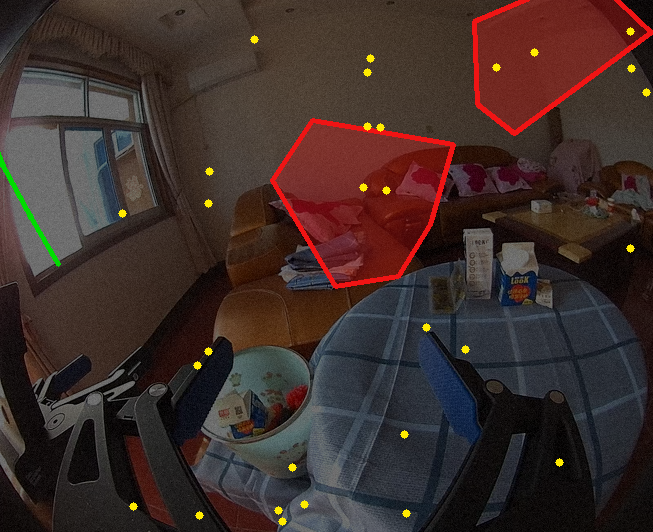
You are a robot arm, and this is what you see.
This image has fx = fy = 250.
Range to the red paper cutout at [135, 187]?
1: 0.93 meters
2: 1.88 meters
2
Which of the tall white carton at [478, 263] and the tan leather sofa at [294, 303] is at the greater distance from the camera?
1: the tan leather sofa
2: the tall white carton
1
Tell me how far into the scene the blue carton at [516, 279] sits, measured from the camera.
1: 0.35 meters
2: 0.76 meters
1
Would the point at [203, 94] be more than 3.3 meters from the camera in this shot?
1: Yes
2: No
2
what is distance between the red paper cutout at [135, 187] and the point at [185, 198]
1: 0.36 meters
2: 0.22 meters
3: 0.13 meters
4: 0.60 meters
4
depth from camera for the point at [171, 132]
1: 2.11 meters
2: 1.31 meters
1
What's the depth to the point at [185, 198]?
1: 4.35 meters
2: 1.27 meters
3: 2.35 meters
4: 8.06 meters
3
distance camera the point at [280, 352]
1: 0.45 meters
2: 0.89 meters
1
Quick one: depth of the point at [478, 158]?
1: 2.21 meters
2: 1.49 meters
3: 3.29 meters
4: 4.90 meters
1
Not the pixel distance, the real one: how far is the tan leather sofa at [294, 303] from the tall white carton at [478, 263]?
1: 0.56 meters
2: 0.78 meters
2
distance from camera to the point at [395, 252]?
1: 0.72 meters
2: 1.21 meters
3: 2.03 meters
2
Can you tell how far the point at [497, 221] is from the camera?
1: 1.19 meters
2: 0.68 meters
1
